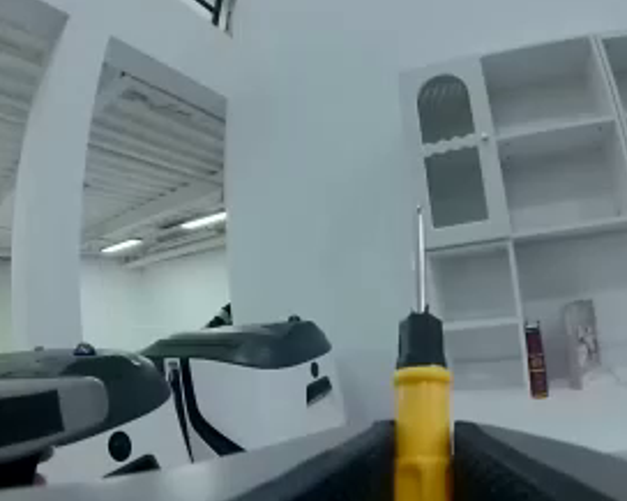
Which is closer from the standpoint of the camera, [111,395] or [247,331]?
[111,395]

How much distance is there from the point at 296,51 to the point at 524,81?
4.186 ft

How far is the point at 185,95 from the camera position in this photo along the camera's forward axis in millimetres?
2116

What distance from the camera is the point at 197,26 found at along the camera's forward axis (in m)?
2.007

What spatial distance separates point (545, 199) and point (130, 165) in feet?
12.204

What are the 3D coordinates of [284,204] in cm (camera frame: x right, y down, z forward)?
(-14.8, -23.0, 178.7)

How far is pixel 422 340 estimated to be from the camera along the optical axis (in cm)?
11.3

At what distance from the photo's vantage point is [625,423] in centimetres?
53.8

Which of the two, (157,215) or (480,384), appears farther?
(157,215)

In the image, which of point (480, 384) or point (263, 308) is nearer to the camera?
point (480, 384)

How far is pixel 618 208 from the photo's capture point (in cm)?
87.7

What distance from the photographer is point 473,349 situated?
118.9 cm

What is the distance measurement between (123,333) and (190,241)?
2.712 m

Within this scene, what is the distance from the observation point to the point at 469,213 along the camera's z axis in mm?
995

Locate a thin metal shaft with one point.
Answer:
[420,266]

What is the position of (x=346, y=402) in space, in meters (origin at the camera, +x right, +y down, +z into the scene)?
(0.126, 0.685, 1.509)

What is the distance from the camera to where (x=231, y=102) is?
2131mm

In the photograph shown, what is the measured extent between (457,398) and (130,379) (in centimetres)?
93.6
